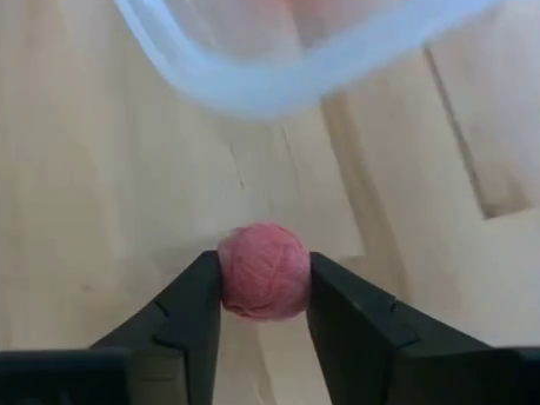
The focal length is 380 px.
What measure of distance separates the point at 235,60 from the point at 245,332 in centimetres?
9.9

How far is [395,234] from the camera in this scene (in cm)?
13.7

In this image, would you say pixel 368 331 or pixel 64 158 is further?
pixel 64 158

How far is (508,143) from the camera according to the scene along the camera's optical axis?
14.3cm

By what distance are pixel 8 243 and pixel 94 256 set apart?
0.108ft

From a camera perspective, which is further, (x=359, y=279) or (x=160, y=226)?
(x=160, y=226)

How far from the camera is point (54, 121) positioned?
13.8cm

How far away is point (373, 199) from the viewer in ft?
0.454

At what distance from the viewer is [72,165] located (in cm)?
13.6

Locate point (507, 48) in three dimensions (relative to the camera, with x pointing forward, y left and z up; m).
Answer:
(0.148, -0.087, 0.056)

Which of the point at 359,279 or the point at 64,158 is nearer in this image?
the point at 359,279

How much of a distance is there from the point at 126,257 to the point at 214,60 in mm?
80

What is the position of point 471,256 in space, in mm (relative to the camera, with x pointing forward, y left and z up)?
(137, -68, -18)

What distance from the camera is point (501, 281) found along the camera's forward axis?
0.137m

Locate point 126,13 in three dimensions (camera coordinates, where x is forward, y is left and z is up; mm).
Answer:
(145, 56, 74)

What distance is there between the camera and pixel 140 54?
0.143m

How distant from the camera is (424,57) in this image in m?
0.147

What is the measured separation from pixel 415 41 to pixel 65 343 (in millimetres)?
167

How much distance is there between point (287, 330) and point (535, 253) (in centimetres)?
8.9

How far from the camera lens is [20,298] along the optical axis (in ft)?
0.422

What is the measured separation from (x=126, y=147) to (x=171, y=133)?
1.7 cm
